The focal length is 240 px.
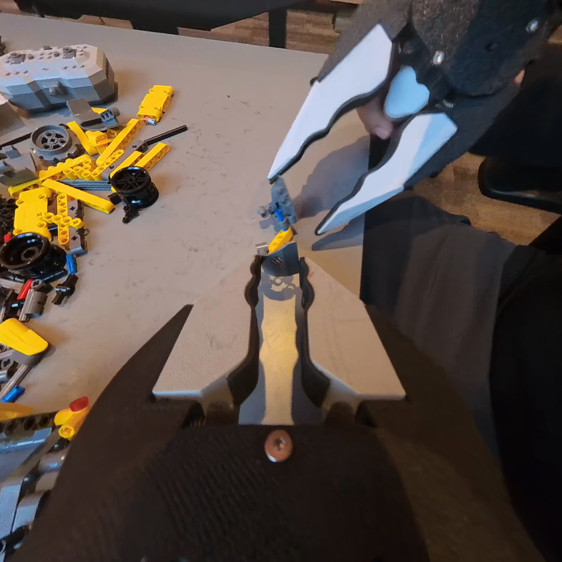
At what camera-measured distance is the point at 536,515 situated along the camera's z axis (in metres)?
0.174

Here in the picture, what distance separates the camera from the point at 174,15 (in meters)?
0.361

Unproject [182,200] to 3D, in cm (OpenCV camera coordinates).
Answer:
(-8.9, -7.4, 21.5)

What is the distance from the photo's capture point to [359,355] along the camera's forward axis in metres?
0.074

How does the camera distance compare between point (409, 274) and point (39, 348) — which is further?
point (409, 274)

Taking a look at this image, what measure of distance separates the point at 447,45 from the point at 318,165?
0.403 feet

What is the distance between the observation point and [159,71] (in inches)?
11.97

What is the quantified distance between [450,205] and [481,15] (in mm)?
1228

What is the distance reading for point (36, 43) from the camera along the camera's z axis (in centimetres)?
32.7

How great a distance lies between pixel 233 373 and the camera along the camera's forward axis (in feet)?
0.225

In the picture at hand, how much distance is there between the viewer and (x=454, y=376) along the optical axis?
0.745 ft

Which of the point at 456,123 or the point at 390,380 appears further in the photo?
the point at 456,123

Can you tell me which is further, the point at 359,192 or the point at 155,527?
the point at 359,192

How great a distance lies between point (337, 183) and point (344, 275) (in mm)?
99

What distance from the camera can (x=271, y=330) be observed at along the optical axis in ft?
0.547

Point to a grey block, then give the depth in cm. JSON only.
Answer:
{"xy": [54, 76], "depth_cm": 24.0}

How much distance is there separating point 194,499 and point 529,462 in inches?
10.55

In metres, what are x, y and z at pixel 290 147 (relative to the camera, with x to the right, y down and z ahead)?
(0.006, -0.090, 0.158)
